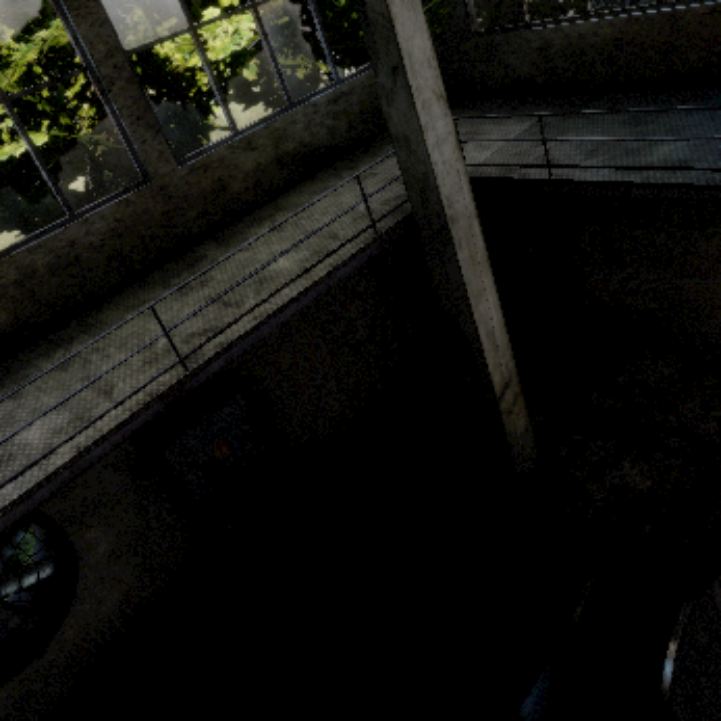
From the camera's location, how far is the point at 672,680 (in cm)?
439

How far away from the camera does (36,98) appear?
11279 mm

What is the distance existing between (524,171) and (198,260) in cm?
383

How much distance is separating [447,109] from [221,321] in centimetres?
300

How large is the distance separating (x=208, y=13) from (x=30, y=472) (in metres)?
10.2

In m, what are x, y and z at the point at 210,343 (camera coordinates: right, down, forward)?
(-1.30, -0.18, 5.97)

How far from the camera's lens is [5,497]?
504 cm

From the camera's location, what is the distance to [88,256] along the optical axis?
738 cm

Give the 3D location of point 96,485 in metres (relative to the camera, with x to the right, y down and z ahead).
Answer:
(-3.03, 1.40, 8.08)

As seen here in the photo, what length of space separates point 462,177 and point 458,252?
774 millimetres

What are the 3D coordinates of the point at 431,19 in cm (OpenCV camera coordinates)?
(105, -504, 936)

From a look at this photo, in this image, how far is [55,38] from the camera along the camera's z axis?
1155 centimetres

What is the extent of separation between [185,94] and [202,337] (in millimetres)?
7409

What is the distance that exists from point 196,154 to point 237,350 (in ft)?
10.4

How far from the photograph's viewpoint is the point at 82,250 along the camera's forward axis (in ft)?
24.0

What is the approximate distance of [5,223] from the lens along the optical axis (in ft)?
47.4

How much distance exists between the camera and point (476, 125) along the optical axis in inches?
343

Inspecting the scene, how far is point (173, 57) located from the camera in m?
12.5
